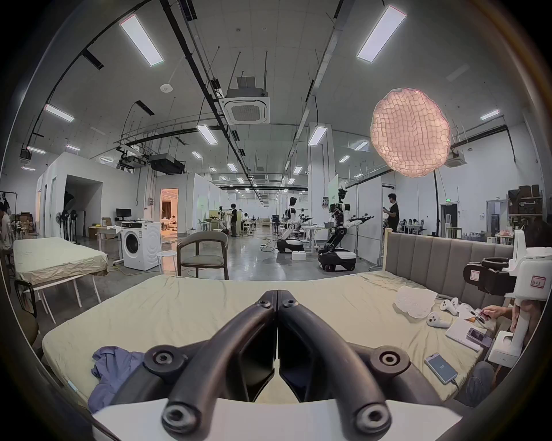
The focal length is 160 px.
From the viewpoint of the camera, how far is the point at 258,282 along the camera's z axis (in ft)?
3.758

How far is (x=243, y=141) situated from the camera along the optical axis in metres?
7.604

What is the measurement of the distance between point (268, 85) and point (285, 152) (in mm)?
4494

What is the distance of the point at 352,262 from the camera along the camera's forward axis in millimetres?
2708

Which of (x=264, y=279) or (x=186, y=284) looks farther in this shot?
(x=264, y=279)

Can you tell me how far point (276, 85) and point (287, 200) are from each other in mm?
5223

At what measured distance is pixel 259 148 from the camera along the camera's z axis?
8.161m

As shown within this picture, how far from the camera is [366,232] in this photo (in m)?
3.201

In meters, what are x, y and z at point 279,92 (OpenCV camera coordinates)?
(0.104, -4.286, 4.325)

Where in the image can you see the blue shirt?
[110, 373]

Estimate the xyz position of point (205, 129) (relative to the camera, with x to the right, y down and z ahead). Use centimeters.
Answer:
(-197.5, -257.2, 383.3)

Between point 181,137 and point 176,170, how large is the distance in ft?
6.251

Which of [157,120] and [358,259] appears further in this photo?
[157,120]

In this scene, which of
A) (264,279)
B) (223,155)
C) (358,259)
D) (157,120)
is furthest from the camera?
(223,155)

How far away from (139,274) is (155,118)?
6.726m

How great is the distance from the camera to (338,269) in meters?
2.721

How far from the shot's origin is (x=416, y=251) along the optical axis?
0.879 metres

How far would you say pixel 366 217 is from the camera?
105.63 inches
